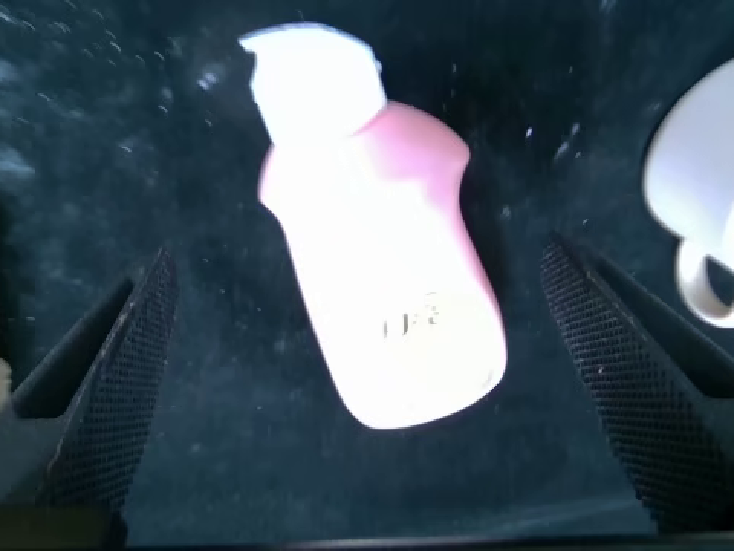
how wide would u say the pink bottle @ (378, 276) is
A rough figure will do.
Best guess: 0.04 meters.
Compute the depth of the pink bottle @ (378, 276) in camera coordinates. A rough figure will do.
It's roughly 0.13 meters from the lens.
